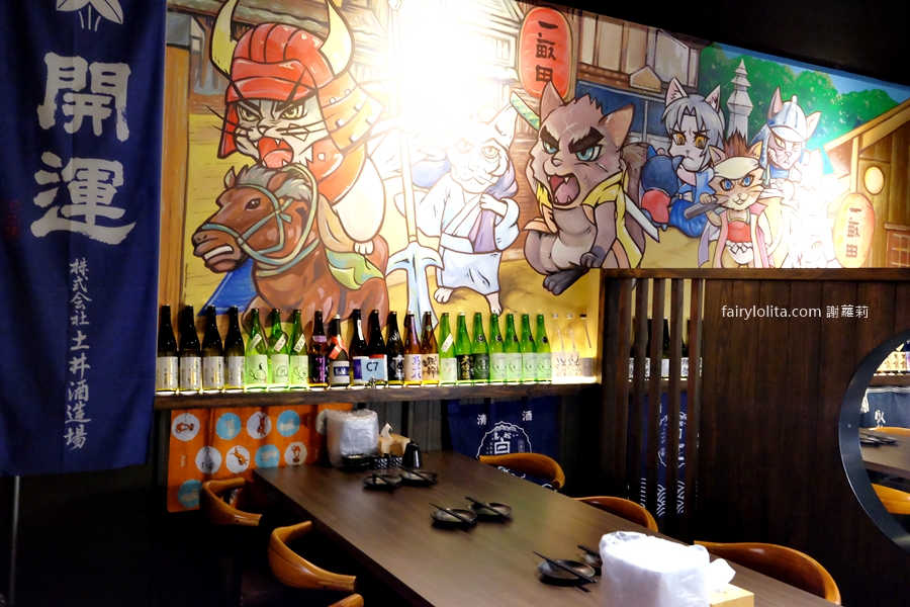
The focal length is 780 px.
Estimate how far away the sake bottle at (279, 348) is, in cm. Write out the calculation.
Edge pixels: (277, 309), (277, 388)
Physical size: about 29.5 cm
Size in the image = 388 - 309 = 79 px
Depth = focal length * physical size / size in the image = 780 * 29.5 / 79 = 291.3 cm
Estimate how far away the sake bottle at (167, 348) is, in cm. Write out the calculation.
Edge pixels: (166, 305), (166, 391)
Physical size: about 29.7 cm
Size in the image = 391 - 305 = 86 px
Depth = focal length * physical size / size in the image = 780 * 29.7 / 86 = 269.4 cm
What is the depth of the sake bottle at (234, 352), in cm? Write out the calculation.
Edge pixels: (234, 306), (234, 389)
Physical size: about 29.8 cm
Size in the image = 389 - 306 = 83 px
Depth = focal length * physical size / size in the image = 780 * 29.8 / 83 = 280.0 cm
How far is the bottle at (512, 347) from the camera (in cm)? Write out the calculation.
Edge pixels: (511, 313), (514, 382)
Physical size: about 31.0 cm
Size in the image = sqrt((514 - 511)^2 + (382 - 313)^2) = 69 px
Depth = focal length * physical size / size in the image = 780 * 31.0 / 69 = 350.4 cm
